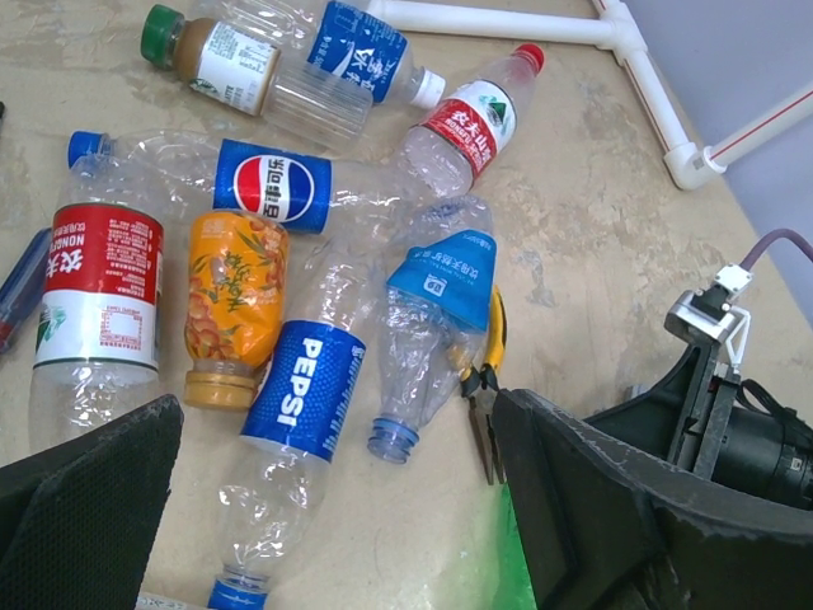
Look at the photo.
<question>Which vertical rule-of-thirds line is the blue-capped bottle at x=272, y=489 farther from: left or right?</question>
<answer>right</answer>
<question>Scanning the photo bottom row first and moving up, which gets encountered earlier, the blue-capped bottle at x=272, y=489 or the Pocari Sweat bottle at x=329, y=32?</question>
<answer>the blue-capped bottle</answer>
